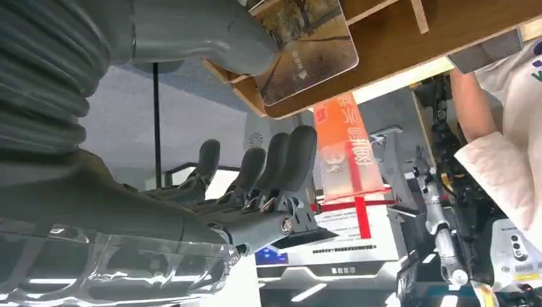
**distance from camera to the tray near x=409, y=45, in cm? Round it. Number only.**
14

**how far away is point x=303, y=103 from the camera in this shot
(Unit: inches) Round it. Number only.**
7

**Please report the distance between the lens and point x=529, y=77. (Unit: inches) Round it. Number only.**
24

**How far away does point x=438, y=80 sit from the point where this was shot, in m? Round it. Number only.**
1.84

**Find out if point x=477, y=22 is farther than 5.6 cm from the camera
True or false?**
True.

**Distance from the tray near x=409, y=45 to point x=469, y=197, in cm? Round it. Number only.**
184

